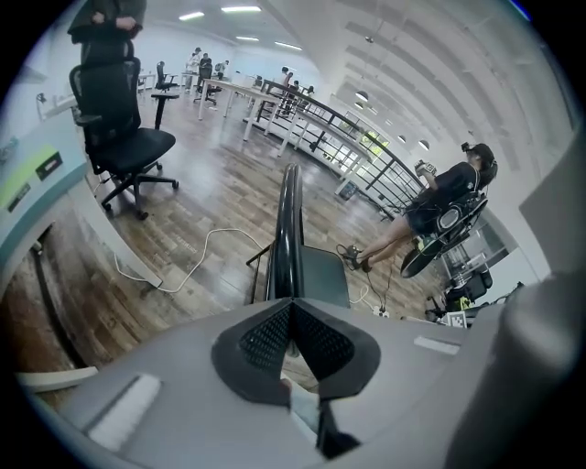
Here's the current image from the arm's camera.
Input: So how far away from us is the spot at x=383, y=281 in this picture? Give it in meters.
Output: 1.387 m
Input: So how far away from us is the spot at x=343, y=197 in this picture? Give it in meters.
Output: 2.117 m
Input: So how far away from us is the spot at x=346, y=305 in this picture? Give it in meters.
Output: 0.559 m
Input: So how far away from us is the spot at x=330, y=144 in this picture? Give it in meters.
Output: 2.406 m
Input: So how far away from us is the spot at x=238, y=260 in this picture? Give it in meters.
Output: 0.880 m
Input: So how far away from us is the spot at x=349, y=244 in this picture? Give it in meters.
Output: 1.504 m
